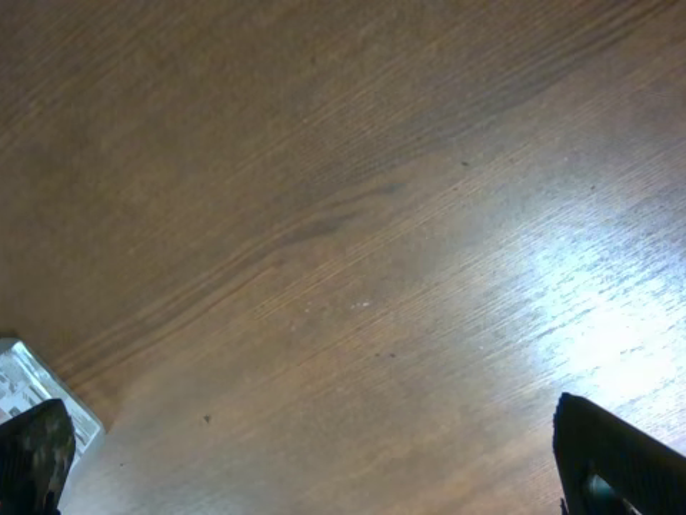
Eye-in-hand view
The depth of the spot at pixel (x=370, y=468) exceeds that of the spot at pixel (x=356, y=158) by 0.060 m.
The spot at pixel (x=155, y=186) has a depth from the camera of 0.312 m.
The spot at pixel (x=585, y=195) appears at a camera distance of 0.334 m.
